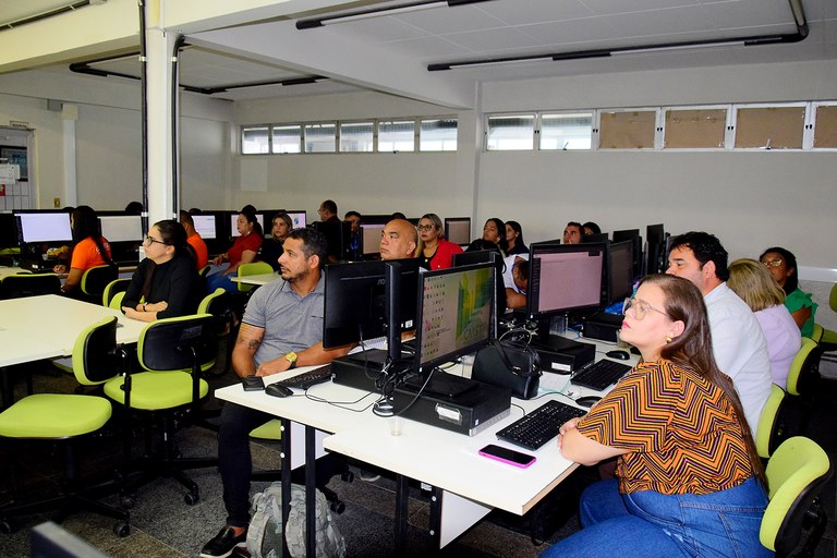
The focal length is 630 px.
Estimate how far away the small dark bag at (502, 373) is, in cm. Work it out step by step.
Edge pixels: (474, 357), (540, 376)
Physical span parallel to the image plane ≈ 27.7 cm
Span in pixels = sqrt((540 - 474)^2 + (376 - 357)^2) = 69 px
Depth = focal length * physical span / span in pixels = 630 * 27.7 / 69 = 252.9 cm
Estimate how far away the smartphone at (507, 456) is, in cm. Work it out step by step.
Edge pixels: (481, 448), (533, 463)
Physical span parallel to the image plane ≈ 16.6 cm
Span in pixels = sqrt((533 - 481)^2 + (463 - 448)^2) = 54 px
Depth = focal length * physical span / span in pixels = 630 * 16.6 / 54 = 193.7 cm
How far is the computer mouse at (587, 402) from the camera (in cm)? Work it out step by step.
Edge pixels: (575, 400), (600, 400)
Physical span parallel to the image plane ≈ 9.8 cm
Span in pixels = 600 - 575 = 25 px
Depth = focal length * physical span / span in pixels = 630 * 9.8 / 25 = 247.0 cm
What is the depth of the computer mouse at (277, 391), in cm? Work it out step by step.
Edge pixels: (265, 387), (293, 393)
Physical span parallel to the image plane ≈ 11.2 cm
Span in pixels = sqrt((293 - 265)^2 + (393 - 387)^2) = 29 px
Depth = focal length * physical span / span in pixels = 630 * 11.2 / 29 = 243.3 cm
